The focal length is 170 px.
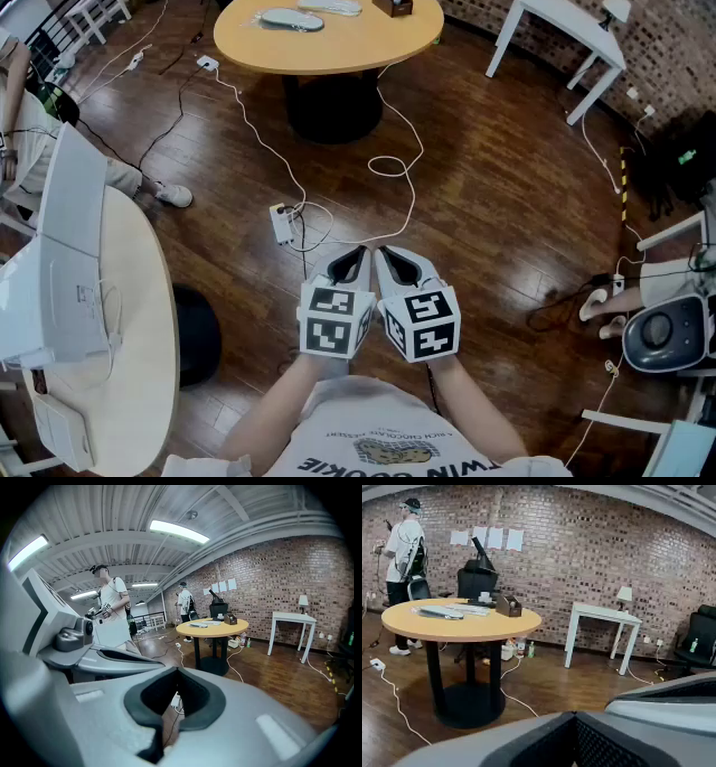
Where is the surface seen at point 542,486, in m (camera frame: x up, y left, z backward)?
(2.009, 0.025, -2.114)

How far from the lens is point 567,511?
215.3 cm

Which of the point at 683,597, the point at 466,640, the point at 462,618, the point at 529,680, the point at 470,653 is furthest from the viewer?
the point at 683,597

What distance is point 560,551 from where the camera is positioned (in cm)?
230.4

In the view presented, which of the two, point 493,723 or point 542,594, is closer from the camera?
point 493,723

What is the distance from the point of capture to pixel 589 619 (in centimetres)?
246.5

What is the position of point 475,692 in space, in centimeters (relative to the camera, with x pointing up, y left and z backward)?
(-57.3, 56.8, -144.4)

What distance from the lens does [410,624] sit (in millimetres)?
728

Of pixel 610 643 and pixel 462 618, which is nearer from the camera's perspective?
pixel 462 618

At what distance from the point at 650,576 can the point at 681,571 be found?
1.884 feet

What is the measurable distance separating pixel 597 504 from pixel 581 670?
2325mm

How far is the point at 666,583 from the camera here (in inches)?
85.15

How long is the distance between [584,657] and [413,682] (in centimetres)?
210.9

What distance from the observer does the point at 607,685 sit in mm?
1779

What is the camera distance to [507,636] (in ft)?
2.60

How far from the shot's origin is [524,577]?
2464 mm

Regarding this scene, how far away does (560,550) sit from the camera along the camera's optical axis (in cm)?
230.0

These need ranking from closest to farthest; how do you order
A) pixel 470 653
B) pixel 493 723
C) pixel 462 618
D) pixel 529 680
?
pixel 462 618, pixel 493 723, pixel 470 653, pixel 529 680

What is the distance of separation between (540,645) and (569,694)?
1179 millimetres

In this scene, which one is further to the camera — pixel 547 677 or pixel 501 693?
pixel 547 677

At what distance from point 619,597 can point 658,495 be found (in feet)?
5.74

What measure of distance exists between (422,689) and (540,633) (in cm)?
168.8

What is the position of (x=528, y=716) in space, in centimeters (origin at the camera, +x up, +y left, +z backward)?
(-70.9, 9.8, -127.1)
